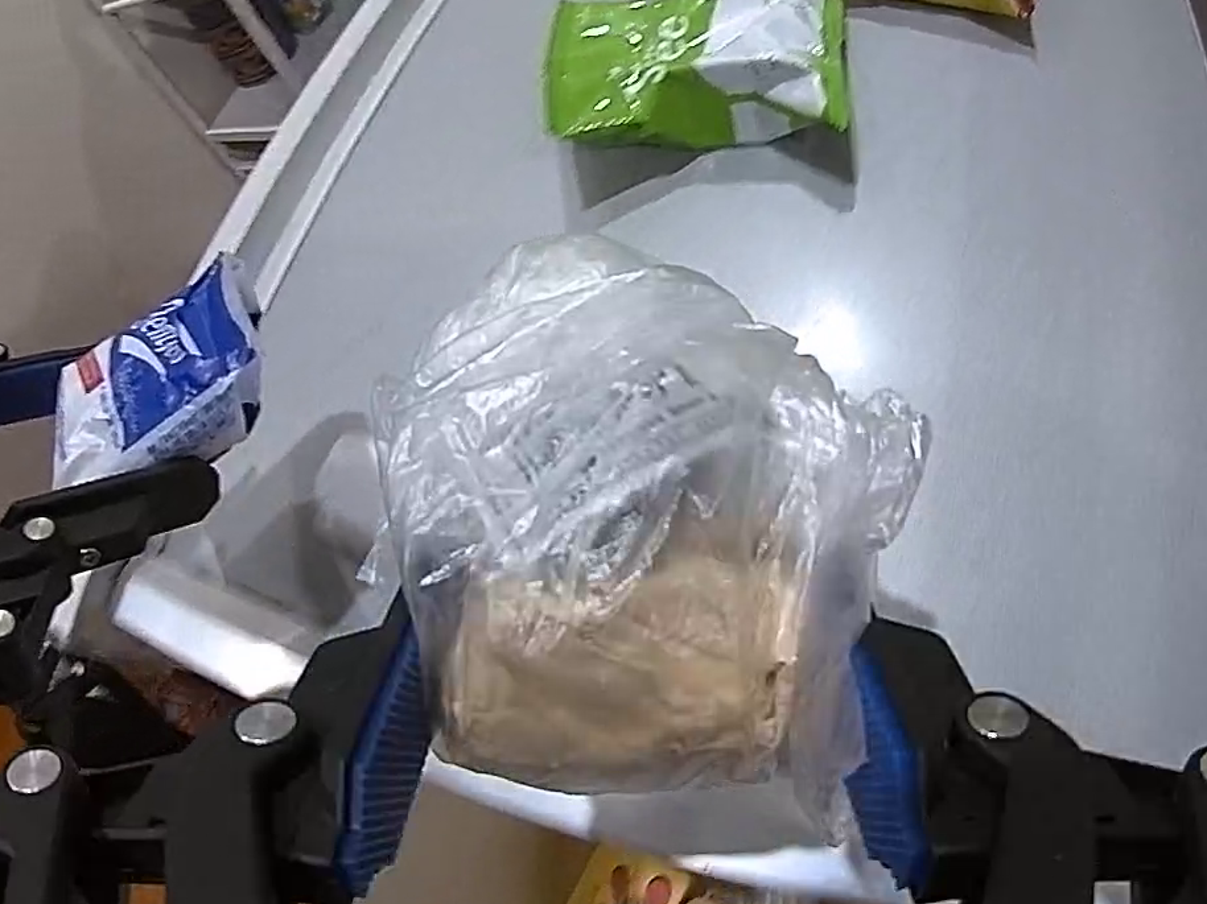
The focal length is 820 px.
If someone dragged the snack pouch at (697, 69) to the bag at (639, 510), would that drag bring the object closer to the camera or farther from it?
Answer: closer
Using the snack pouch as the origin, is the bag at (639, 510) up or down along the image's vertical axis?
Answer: down
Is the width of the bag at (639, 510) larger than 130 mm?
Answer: nope
